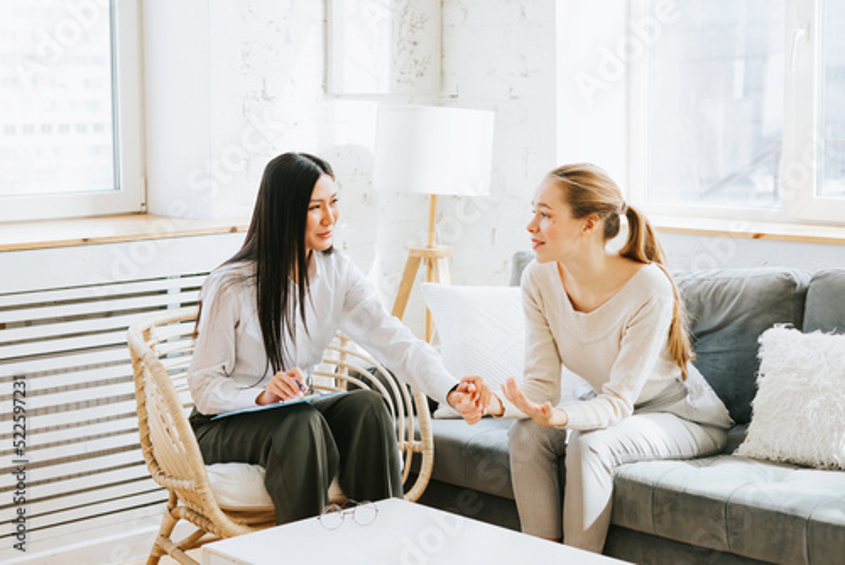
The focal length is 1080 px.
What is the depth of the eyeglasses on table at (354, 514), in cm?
209.6
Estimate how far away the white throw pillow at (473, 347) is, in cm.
300.4
